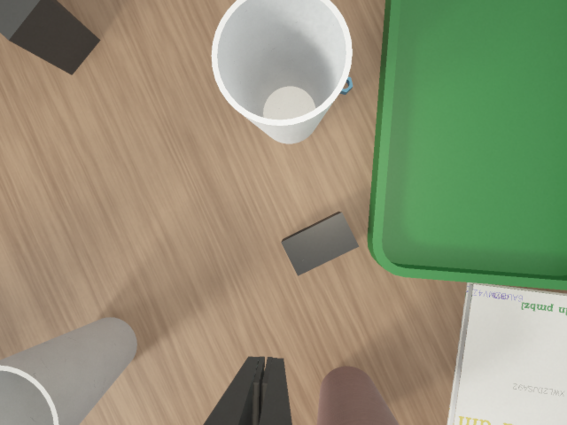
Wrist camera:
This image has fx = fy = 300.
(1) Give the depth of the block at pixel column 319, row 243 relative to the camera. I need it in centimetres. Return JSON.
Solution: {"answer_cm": 25}
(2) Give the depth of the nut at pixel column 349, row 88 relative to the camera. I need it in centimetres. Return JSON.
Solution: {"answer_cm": 26}
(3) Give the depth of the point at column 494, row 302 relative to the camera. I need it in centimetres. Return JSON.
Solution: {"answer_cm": 25}
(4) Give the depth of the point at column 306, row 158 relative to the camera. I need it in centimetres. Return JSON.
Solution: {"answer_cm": 27}
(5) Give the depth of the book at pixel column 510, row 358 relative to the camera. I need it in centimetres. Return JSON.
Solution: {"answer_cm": 25}
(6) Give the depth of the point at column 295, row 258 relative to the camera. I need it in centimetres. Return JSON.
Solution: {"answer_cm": 25}
